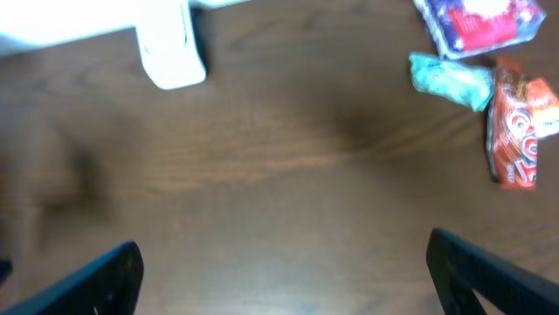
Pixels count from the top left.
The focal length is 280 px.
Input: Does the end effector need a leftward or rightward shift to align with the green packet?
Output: Right
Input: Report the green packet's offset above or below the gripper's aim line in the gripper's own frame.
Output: Up 0.7cm
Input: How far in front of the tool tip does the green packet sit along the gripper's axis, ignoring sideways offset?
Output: About 33.1cm
